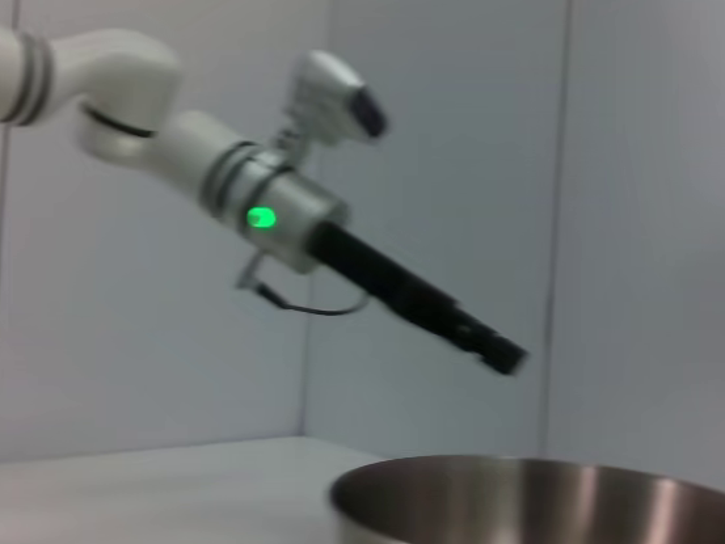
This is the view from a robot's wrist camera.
The range from the camera to pixel (332,303) is 105 cm.
The z-distance from the camera to pixel (287,270) is 106 cm.
Looking through the camera, pixel (210,365) is about 99 cm away.
Measured from the camera, pixel (21,435) sits behind pixel (293,507) by 13 cm.
Ranking pixel (188,462) and pixel (716,76) by depth, the farther comes out as pixel (188,462).
